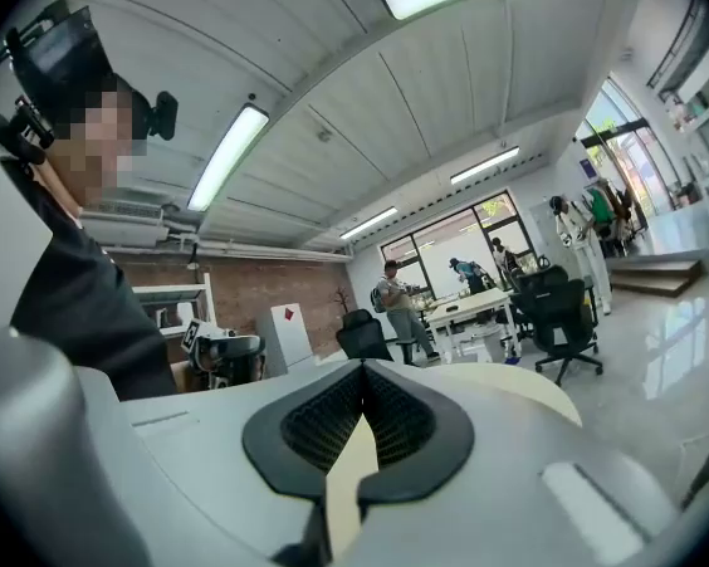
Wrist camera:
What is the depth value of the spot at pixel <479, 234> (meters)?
Estimated at 3.924 m.

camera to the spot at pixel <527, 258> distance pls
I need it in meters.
Looks like 3.354 m.

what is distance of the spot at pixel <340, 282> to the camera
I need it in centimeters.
It's roughly 520.2 cm from the lens.

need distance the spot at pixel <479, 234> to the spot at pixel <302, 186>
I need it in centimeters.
Close to 404.7 cm.

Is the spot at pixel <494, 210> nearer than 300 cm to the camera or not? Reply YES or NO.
NO

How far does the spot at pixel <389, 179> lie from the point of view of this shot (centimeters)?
269.2 cm from the camera.

